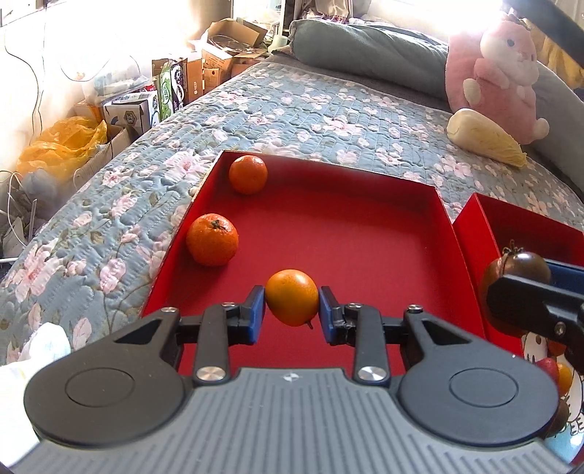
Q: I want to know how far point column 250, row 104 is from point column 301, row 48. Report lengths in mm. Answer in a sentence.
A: A straight line from point column 250, row 104 to point column 301, row 48 would be 360 mm long.
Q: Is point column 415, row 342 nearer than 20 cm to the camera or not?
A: Yes.
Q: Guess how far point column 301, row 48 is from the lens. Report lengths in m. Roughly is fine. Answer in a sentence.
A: The depth of point column 301, row 48 is 0.63 m.
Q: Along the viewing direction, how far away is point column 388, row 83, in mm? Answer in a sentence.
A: Point column 388, row 83 sits 638 mm from the camera.
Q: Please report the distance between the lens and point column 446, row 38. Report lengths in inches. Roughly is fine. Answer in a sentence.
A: The distance between the lens and point column 446, row 38 is 60 in.
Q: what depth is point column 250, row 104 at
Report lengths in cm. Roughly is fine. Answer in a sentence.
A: Seen from the camera, point column 250, row 104 lies at a depth of 43 cm.
